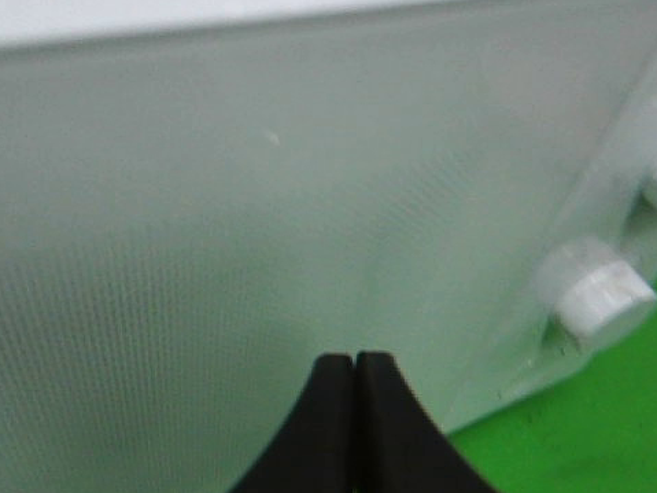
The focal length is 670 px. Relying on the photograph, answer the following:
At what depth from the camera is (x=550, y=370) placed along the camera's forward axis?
0.998ft

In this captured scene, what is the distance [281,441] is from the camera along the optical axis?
89mm

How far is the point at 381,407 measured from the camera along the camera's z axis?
0.096 m

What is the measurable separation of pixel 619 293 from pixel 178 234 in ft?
0.564

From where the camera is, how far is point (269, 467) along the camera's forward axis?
83 millimetres

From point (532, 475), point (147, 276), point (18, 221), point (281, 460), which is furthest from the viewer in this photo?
point (532, 475)

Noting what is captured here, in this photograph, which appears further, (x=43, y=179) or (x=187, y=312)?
(x=187, y=312)

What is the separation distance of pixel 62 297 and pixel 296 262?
48 millimetres

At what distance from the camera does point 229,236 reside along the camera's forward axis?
0.130 m

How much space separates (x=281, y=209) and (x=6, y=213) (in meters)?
0.048

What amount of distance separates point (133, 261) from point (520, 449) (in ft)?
0.869

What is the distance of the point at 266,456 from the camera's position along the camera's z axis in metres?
0.086

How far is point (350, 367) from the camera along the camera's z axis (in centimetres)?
11.1

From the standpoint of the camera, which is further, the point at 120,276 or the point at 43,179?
the point at 120,276

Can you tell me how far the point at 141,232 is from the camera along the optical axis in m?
0.119

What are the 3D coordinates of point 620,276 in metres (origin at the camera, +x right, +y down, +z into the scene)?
(0.104, 0.011, 0.239)

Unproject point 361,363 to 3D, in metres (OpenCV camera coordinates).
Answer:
(0.006, 0.019, 0.114)

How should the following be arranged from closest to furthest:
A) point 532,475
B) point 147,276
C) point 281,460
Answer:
point 281,460 → point 147,276 → point 532,475

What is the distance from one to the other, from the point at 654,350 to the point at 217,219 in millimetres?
332

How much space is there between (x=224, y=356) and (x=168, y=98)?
0.076 m

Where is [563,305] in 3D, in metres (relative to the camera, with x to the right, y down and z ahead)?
(0.086, 0.022, 0.246)

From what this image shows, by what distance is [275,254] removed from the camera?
0.142m

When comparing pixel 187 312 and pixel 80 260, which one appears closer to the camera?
pixel 80 260
